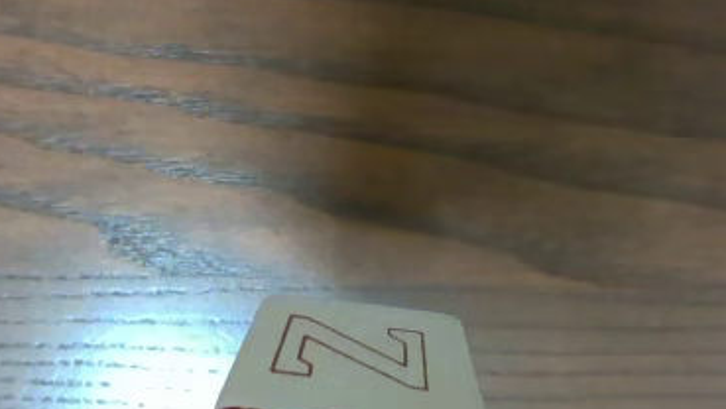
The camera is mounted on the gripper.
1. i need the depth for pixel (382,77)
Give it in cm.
Pixel (382,77) sits about 13.6 cm away.
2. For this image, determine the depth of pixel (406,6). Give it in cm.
Pixel (406,6) sits about 13.5 cm away.
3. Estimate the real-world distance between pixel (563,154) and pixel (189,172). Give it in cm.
Approximately 8.0 cm.
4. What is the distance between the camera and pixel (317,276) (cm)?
That's 14.1 cm.
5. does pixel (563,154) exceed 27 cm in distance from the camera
no
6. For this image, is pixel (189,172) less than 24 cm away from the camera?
yes
